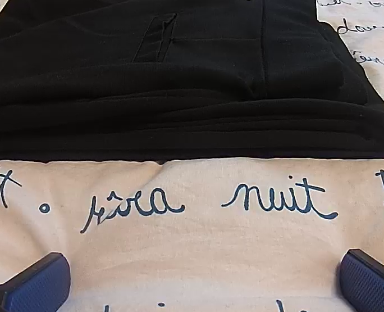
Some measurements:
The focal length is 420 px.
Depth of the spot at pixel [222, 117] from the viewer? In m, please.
0.188 metres.
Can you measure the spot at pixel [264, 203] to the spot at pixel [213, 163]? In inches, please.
1.2 inches.
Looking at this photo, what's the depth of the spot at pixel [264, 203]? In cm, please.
15.6 centimetres.
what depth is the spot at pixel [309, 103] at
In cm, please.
18.5 centimetres.
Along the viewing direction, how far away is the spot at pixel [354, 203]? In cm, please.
15.5 centimetres.
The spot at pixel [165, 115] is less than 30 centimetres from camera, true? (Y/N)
Y.
